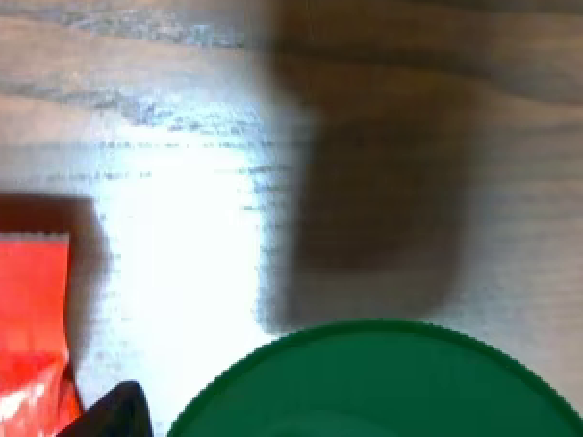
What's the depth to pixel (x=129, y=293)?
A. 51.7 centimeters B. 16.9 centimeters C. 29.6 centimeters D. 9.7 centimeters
B. 16.9 centimeters
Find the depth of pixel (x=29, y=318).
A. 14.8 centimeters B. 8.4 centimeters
A. 14.8 centimeters
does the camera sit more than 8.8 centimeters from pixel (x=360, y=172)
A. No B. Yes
B. Yes
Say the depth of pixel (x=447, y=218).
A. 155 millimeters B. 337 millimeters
A. 155 millimeters
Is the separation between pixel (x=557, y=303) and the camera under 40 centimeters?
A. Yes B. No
A. Yes
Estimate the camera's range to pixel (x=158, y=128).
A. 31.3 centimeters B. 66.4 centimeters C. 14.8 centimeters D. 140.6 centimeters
C. 14.8 centimeters
